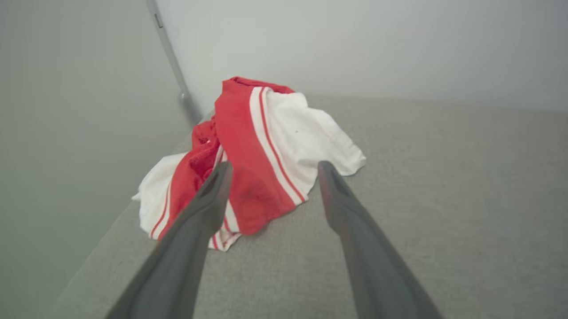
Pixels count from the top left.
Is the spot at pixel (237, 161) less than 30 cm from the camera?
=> yes
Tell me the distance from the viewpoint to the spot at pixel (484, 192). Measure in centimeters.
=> 20.8 cm
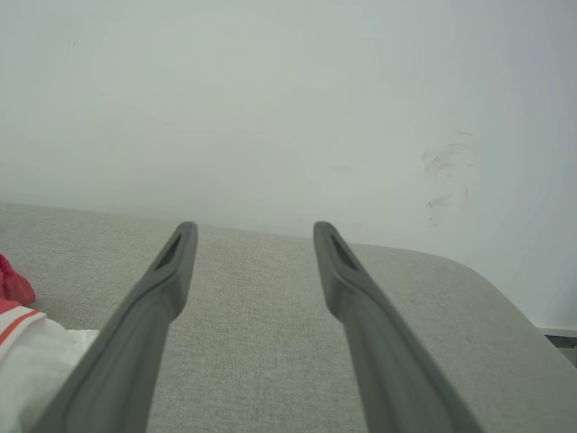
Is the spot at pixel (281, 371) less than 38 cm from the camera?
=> yes
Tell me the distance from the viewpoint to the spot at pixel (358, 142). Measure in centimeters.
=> 58.8 cm
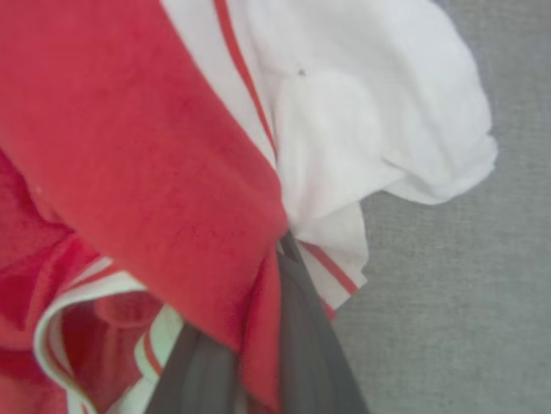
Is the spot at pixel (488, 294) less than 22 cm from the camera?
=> yes
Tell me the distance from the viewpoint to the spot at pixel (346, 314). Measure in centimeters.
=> 11.0 cm
